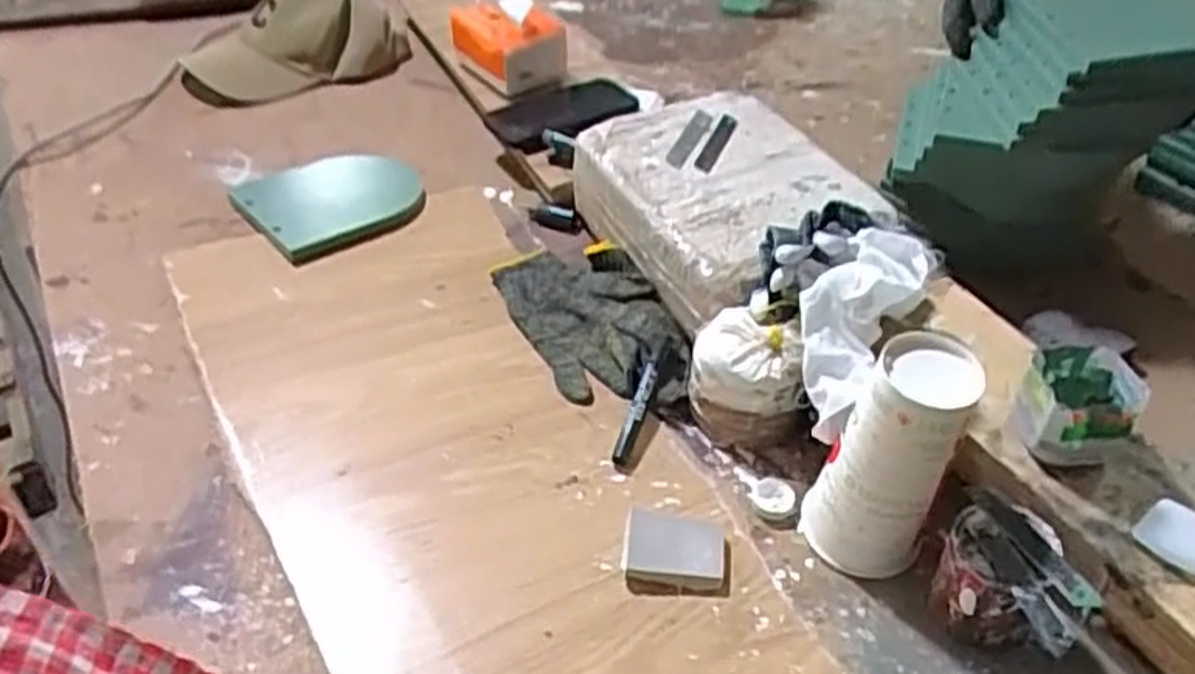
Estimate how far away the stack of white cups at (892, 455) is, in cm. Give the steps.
Endpoints: (940, 333), (841, 572)
Real size: about 16.8 cm
Apparent size = sqrt((940 - 841)^2 + (572 - 333)^2) = 259 px
Focal length: about 950 px
Distance = focal length * real size / apparent size = 950 * 16.8 / 259 = 61.6 cm
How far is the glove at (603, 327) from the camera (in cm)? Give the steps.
Endpoints: (557, 254), (657, 404)
Real size: about 15.6 cm
Apparent size = sqrt((657 - 557)^2 + (404 - 254)^2) = 180 px
Distance = focal length * real size / apparent size = 950 * 15.6 / 180 = 82.3 cm
